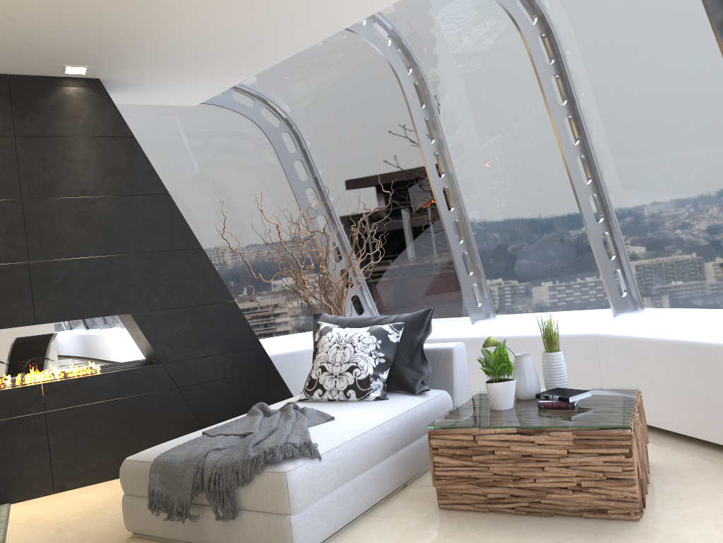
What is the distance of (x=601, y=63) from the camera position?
4136 mm

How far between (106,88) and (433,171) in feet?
8.73

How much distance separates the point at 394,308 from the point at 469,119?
6.96ft

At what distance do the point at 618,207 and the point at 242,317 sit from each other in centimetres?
296

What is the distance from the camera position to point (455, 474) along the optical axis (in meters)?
3.11

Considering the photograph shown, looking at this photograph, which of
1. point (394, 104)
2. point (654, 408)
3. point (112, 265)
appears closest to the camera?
point (654, 408)

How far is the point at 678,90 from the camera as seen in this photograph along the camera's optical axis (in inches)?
144

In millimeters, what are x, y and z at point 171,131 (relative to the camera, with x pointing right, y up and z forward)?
(-1740, 1286, 5747)

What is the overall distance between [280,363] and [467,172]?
2378 mm

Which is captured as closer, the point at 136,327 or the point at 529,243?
the point at 136,327

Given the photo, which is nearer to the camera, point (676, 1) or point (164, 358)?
point (676, 1)

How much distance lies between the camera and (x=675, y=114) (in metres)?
3.76

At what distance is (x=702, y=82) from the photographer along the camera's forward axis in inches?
138

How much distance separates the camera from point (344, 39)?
203 inches

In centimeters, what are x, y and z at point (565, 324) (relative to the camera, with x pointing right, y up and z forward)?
(156, -40, 480)

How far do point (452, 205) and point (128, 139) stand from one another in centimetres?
266

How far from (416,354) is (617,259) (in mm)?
1771

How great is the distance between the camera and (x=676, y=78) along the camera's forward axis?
365 cm

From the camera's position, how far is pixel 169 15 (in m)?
3.73

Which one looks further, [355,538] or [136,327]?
[136,327]

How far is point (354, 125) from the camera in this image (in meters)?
5.83

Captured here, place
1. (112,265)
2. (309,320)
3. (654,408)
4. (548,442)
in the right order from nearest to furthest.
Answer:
(548,442)
(654,408)
(112,265)
(309,320)

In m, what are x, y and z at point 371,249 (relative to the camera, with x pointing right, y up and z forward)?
(0.10, 0.22, 6.27)
